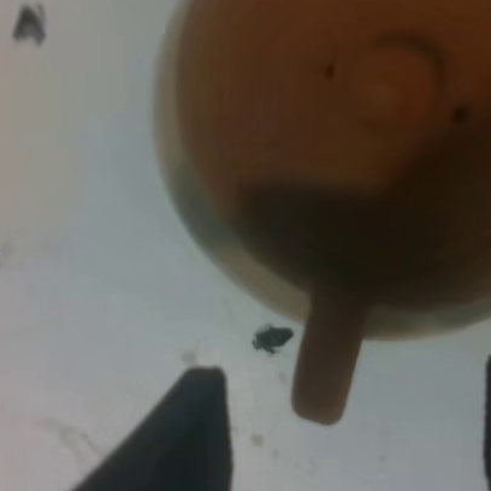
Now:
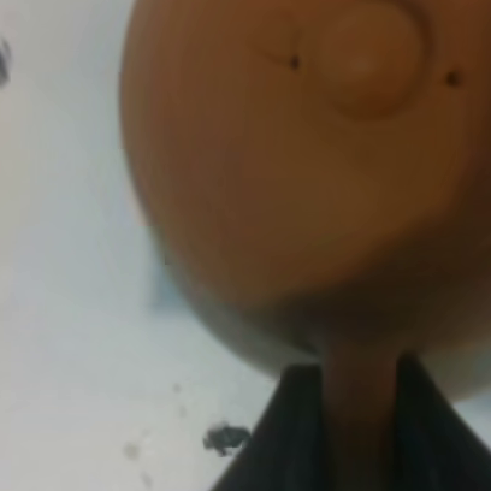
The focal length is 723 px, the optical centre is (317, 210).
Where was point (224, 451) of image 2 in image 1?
[272, 350]
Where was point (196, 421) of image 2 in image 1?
[245, 327]
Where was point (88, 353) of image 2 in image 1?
[143, 275]
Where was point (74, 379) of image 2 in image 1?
[134, 300]
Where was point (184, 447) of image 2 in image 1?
[237, 350]
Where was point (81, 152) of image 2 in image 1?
[116, 96]
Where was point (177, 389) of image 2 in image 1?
[225, 300]
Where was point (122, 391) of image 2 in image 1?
[177, 306]
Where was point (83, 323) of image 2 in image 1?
[136, 249]
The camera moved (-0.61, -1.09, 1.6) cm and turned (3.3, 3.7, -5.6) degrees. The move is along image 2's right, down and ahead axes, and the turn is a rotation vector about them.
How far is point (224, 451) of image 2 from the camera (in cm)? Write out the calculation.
Match in image 1: (272, 350)
Lens distortion: small
With the camera's turn undone = (272, 350) rotated by (-3.3, -3.7, 5.6) degrees = (208, 387)
Parallax in y = 387 − 451 = -64 px
Pixels from centre = 387 − 210 = 177 px
Depth = (focal length × move down − pixels from centre × move ahead) ÷ parallax = (723 × (-1.09) − 177 × 1.6) ÷ (-64) = (-788.07 − 283.2) ÷ (-64) = -1071.27 ÷ (-64) = 16.7 cm
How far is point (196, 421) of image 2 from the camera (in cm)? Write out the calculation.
Match in image 1: (245, 327)
Lens distortion: small
With the camera's turn undone = (245, 327) rotated by (-3.3, -3.7, 5.6) degrees = (183, 361)
Parallax in y = 361 − 421 = -60 px
Pixels from centre = 361 − 210 = 151 px
Depth = (focal length × move down − pixels from centre × move ahead) ÷ parallax = (723 × (-1.09) − 151 × 1.6) ÷ (-60) = (-788.07 − 241.6) ÷ (-60) = -1029.67 ÷ (-60) = 17.2 cm
